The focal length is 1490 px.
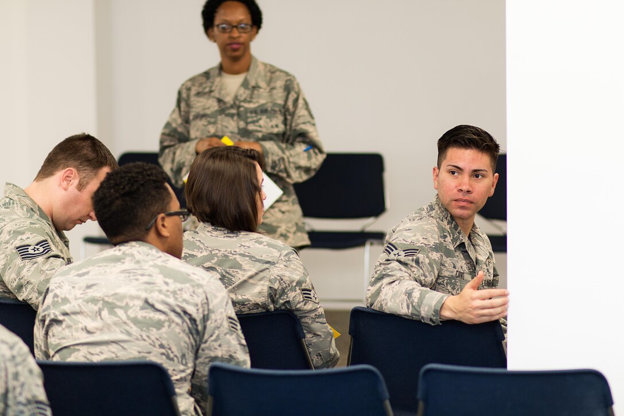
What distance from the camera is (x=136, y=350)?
128 inches

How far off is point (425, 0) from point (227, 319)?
7.29m

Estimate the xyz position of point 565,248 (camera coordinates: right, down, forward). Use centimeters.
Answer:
(61, 10, 360)

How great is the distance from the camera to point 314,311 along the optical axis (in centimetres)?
449

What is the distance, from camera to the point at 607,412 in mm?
2996

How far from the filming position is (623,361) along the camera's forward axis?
12.0 ft

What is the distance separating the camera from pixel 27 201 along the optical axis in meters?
4.59

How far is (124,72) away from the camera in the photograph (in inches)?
427

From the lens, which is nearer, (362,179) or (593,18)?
(593,18)

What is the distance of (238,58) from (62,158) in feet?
10.9

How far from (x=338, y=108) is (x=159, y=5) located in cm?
149

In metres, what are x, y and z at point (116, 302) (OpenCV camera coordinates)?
(-0.42, 0.20, 3.21)

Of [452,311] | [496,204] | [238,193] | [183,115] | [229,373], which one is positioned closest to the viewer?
[229,373]

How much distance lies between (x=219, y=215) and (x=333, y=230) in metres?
5.65

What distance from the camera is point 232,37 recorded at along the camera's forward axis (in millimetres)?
7863

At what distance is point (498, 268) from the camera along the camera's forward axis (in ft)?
34.9

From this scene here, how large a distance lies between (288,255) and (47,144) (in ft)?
20.0

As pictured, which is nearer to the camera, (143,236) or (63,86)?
(143,236)

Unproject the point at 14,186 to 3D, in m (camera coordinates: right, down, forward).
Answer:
(-0.93, -0.07, 4.66)

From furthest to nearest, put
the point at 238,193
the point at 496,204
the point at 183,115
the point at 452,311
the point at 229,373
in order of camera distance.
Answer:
1. the point at 496,204
2. the point at 183,115
3. the point at 238,193
4. the point at 452,311
5. the point at 229,373

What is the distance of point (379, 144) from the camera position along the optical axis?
10.6 m

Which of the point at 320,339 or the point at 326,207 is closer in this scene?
the point at 320,339

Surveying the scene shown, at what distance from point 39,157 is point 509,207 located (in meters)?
6.95
